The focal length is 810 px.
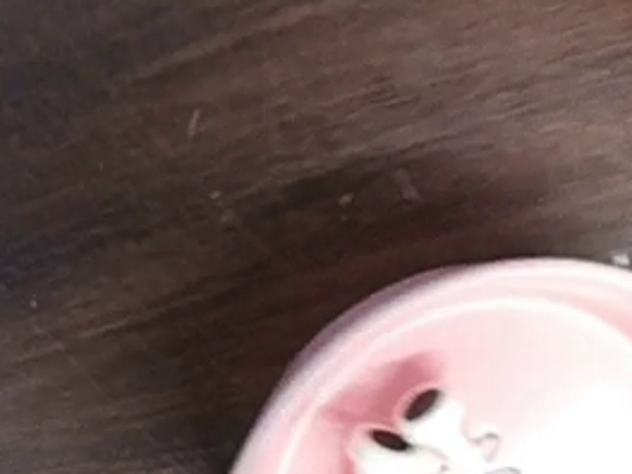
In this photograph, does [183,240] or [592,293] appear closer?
[592,293]

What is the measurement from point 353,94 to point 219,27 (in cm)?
3.6

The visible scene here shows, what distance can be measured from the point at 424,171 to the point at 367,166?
0.045 ft

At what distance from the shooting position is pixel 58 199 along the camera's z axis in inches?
7.32

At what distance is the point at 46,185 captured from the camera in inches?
7.31

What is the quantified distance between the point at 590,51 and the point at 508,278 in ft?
0.238

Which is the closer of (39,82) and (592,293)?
(592,293)

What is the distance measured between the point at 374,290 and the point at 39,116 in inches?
3.58

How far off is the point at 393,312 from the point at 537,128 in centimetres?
6.9

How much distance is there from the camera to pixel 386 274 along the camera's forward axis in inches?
7.51

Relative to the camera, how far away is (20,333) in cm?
18.6

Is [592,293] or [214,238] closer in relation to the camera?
[592,293]

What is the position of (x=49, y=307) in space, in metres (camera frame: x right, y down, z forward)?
(-0.064, 0.017, 0.187)

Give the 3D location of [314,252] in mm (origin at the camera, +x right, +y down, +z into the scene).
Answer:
(0, 4, 190)

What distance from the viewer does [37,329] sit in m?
0.187

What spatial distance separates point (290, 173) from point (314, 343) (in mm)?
40

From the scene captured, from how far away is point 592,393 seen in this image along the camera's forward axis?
18.3 centimetres

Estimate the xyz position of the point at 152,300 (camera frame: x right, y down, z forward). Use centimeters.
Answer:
(-3.9, 1.5, 18.8)

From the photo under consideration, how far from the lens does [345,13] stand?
0.188 meters

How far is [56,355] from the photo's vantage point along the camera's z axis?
0.187 m

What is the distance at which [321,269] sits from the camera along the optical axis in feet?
0.623
